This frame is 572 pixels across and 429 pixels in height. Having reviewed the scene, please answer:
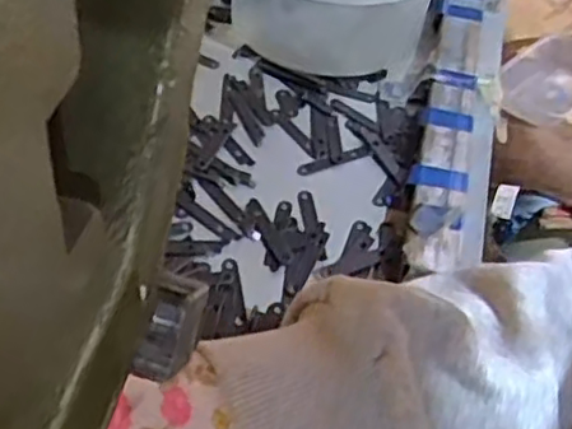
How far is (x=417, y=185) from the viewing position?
1.537 feet

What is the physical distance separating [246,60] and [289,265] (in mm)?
191

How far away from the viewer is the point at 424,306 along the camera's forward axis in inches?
11.05

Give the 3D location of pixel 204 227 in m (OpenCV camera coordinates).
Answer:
(-0.046, 0.007, 0.451)

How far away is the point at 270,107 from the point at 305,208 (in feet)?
0.32

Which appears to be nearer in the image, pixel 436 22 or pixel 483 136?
pixel 483 136

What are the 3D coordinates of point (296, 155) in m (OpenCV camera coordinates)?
(0.006, -0.037, 0.502)

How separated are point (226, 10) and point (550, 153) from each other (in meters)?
0.53

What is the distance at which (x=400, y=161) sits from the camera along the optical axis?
506mm

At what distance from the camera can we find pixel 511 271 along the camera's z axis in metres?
0.32

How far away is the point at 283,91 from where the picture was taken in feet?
1.80

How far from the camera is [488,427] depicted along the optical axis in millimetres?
288

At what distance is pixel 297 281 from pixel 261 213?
0.05 meters

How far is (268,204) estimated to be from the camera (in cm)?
46.9

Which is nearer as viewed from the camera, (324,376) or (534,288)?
(324,376)

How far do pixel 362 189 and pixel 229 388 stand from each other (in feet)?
0.82

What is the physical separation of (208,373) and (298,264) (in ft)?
0.59

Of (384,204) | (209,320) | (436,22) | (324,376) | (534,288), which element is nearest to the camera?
(324,376)

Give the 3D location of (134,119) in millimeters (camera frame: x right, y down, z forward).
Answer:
(-29, -18, 149)

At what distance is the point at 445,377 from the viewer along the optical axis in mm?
287

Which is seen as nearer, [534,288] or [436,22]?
[534,288]

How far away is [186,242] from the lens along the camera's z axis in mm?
440

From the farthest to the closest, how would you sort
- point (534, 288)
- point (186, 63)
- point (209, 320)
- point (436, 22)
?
point (436, 22), point (209, 320), point (534, 288), point (186, 63)
